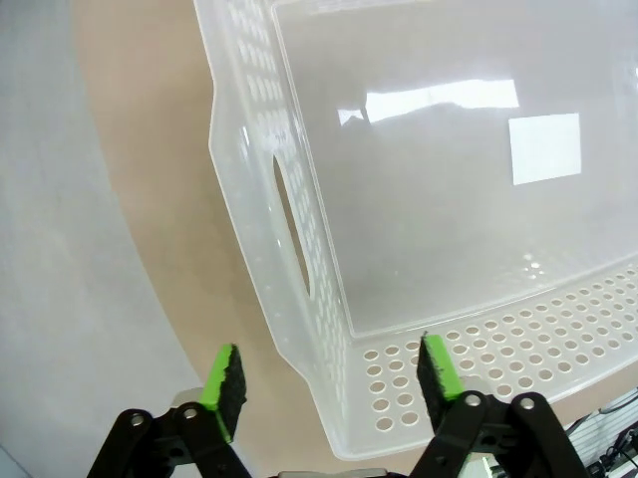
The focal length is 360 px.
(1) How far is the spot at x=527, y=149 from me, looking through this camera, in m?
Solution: 0.165 metres
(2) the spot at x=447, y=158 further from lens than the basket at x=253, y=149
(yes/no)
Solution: Yes
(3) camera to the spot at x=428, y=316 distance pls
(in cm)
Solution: 20.2 centimetres
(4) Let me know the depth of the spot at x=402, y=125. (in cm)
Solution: 16.2 centimetres
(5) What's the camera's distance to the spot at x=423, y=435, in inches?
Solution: 5.6 inches
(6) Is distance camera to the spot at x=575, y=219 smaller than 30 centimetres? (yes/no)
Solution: Yes
